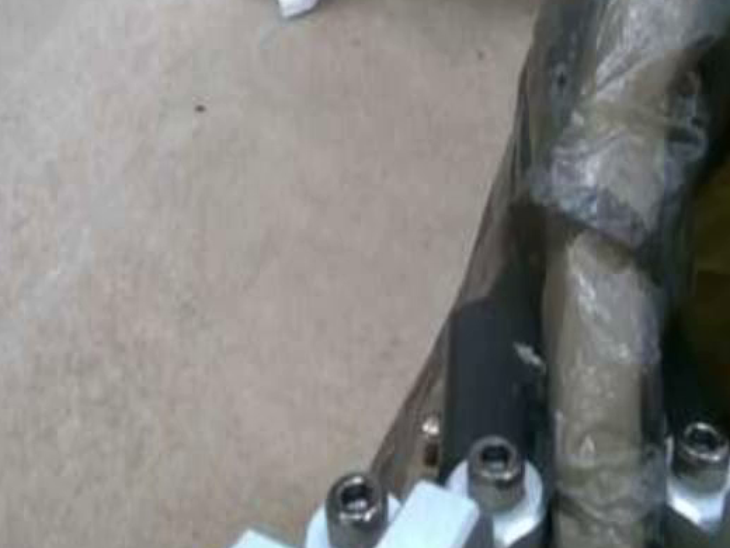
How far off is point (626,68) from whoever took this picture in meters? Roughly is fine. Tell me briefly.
The camera is separated from point (626,68) by 0.11 meters.

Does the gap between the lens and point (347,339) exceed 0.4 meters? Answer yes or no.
Yes

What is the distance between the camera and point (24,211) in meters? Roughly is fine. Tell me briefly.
Looking through the camera, point (24,211) is about 0.77 meters away.

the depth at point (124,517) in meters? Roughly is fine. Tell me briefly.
Relative to the camera, point (124,517) sits at a depth of 0.57 meters.

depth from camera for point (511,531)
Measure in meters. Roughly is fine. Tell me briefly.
The camera sees point (511,531) at a depth of 0.09 meters.

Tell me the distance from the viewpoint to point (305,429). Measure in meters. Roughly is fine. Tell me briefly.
In camera coordinates, point (305,429) has a depth of 0.57 meters.

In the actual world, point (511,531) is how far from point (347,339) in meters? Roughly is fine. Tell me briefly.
Going straight from point (511,531) to point (347,339) covers 0.51 meters.

